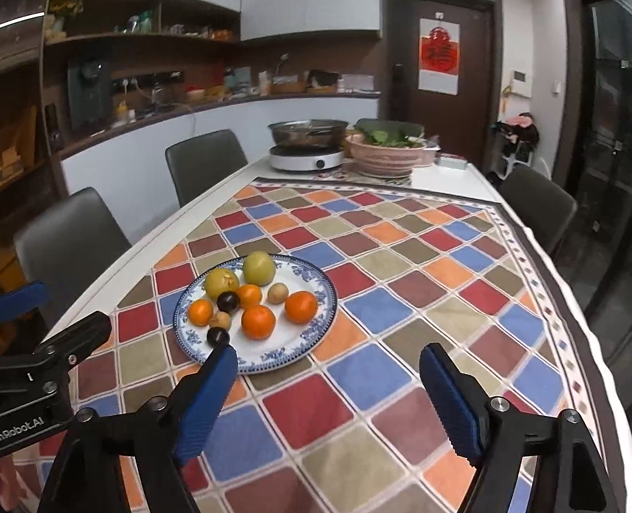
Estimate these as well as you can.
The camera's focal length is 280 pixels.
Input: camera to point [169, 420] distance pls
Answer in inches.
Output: 2.6 inches
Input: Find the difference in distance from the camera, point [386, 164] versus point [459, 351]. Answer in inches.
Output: 18.3 inches
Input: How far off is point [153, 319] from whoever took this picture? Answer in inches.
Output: 13.6 inches
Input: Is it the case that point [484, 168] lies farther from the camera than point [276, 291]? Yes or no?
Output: yes
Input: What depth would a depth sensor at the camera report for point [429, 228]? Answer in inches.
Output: 21.2 inches
